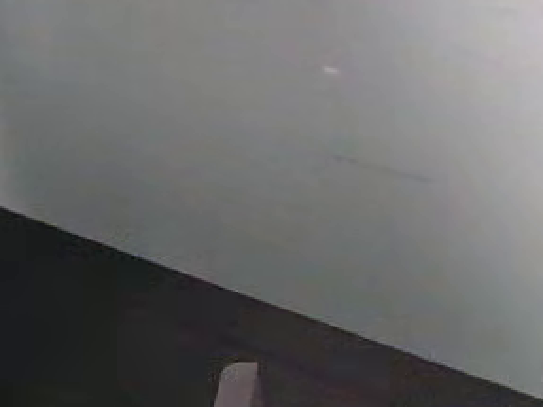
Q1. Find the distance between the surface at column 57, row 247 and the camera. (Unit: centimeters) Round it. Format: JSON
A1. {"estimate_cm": 49}

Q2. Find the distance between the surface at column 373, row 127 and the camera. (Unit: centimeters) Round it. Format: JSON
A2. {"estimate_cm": 70}

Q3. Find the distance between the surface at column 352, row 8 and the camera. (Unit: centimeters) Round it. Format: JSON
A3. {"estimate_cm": 65}

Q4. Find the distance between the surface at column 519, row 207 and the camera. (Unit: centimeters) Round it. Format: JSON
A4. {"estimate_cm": 66}

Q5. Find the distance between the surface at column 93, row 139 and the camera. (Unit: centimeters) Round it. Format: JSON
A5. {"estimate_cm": 88}

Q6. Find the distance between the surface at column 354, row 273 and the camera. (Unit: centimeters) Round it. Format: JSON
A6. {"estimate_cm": 78}

